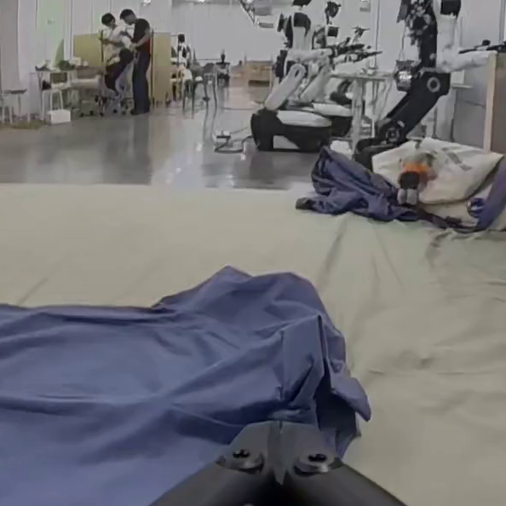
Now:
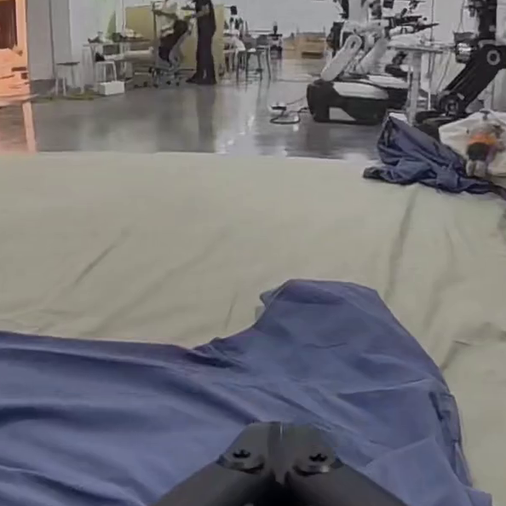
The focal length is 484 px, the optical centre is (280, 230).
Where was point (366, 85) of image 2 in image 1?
[310, 113]
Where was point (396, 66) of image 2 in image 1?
[341, 94]
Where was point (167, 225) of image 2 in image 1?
[99, 259]
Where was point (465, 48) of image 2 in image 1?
[406, 76]
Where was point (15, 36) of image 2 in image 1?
out of view
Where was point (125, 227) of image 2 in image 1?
[59, 262]
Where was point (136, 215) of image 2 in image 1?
[70, 250]
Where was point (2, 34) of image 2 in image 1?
out of view
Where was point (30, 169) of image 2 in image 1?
out of view
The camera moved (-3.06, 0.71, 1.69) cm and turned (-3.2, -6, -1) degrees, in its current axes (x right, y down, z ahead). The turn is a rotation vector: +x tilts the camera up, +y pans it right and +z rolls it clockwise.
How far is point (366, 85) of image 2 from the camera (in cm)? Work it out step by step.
Same point in image 1: (310, 113)
Lens distortion: too large to triangulate
Depth by eye ≈ 405.1 cm
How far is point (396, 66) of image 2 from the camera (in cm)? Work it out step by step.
Same point in image 1: (341, 94)
Lens distortion: too large to triangulate
Depth by eye ≈ 467.7 cm
